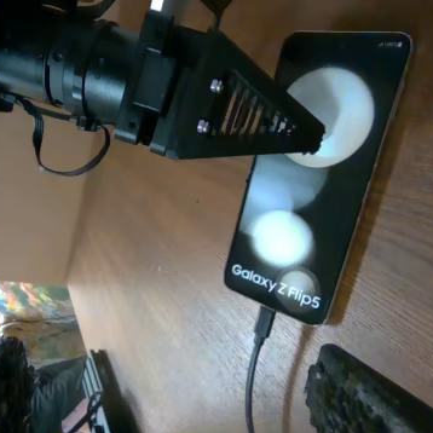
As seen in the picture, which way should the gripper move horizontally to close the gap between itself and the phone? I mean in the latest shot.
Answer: right
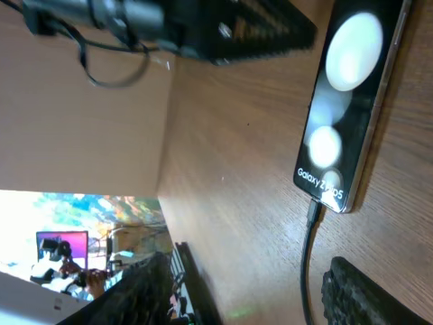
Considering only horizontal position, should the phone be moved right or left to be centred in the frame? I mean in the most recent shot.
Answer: left
